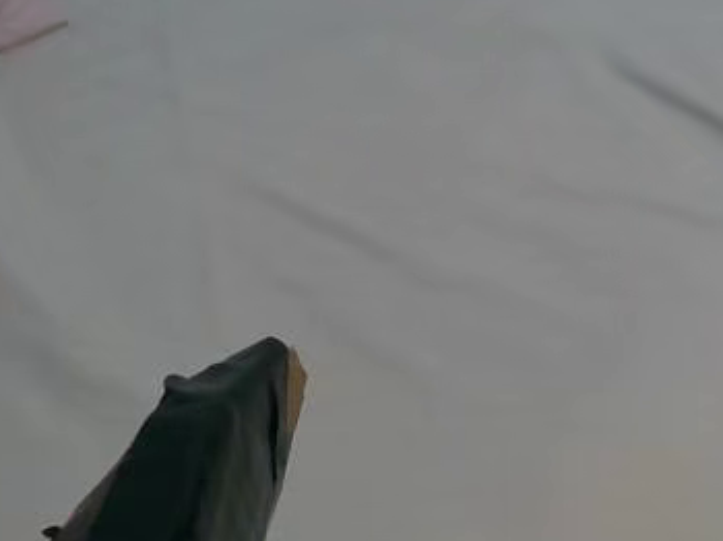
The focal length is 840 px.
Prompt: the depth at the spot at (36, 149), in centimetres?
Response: 47.3 centimetres

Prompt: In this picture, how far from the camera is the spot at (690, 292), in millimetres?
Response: 438 millimetres

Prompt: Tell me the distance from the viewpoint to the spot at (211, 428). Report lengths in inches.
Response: 3.2 inches

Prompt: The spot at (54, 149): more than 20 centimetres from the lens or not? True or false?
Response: true

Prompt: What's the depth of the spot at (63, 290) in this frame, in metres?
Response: 0.417 metres

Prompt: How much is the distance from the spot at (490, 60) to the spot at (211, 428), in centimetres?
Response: 49.9 centimetres

